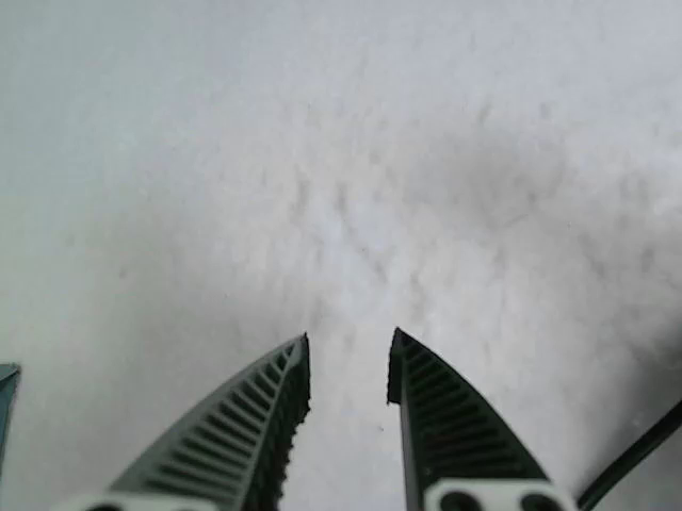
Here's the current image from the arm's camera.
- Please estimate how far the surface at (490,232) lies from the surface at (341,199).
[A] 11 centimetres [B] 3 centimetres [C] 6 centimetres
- [C]
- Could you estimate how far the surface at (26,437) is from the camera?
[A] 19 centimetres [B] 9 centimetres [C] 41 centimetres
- [A]
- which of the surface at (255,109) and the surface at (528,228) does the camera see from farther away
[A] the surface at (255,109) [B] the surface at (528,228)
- [A]
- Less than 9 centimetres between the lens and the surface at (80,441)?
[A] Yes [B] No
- [B]
